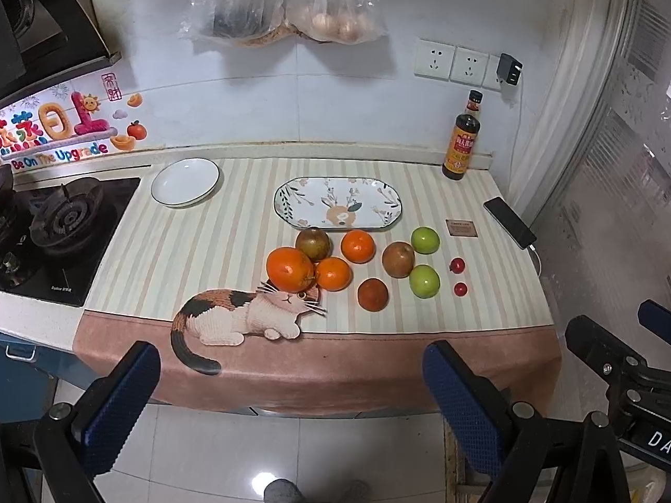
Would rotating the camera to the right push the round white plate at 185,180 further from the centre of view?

Yes.

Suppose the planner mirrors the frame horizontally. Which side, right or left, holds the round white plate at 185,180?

Right.

